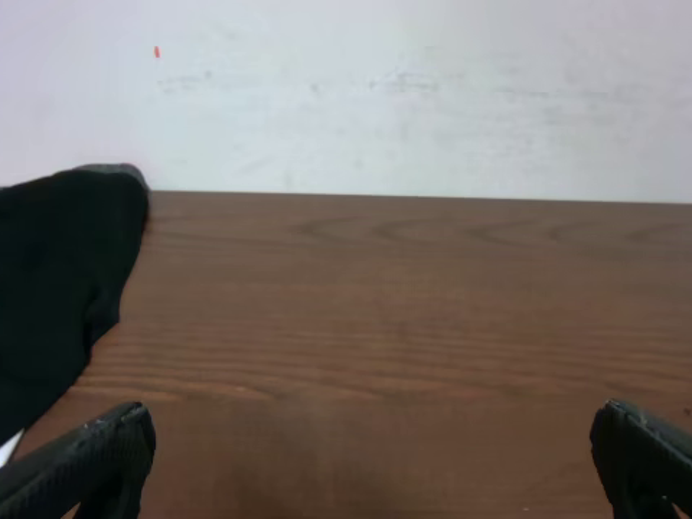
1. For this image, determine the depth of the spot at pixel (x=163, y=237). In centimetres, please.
Estimated at 51.2 cm.
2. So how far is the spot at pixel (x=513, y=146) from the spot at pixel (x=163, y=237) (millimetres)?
About 433 mm apart.
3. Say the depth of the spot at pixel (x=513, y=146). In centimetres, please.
Around 58.6 cm.
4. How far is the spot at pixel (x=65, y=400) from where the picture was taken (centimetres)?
It's 31.7 cm away.
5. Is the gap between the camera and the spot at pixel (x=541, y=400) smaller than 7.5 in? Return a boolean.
False
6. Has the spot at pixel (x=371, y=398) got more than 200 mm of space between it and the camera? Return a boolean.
True
